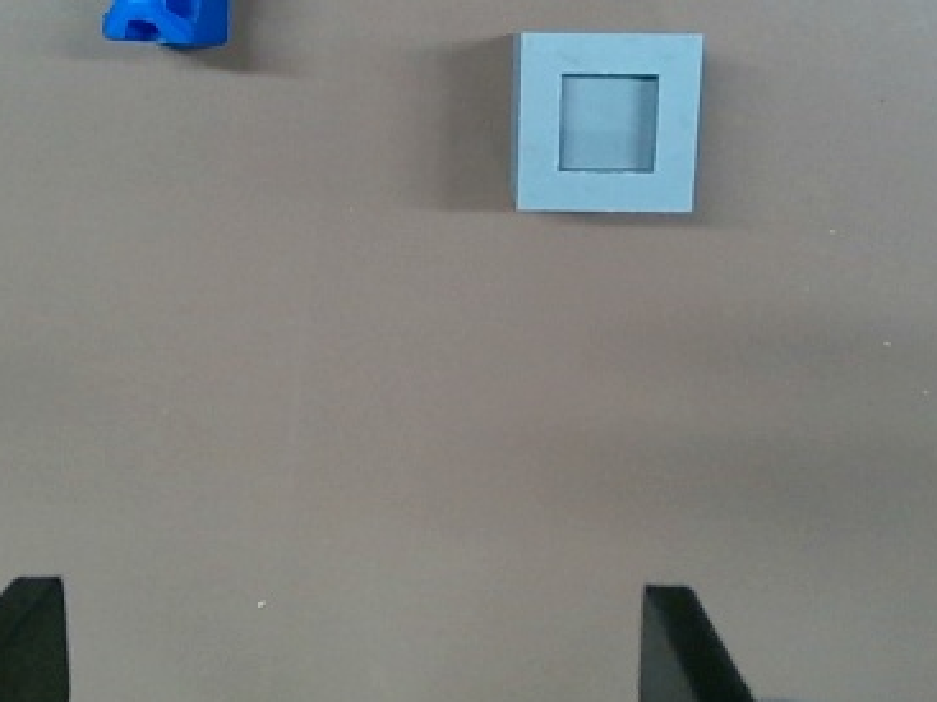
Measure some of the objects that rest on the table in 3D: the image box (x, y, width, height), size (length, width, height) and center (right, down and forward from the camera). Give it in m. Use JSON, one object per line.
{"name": "blue plastic block", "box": [511, 33, 191, 181], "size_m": [0.098, 0.090, 0.082], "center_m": [0.070, -0.125, 0.526]}

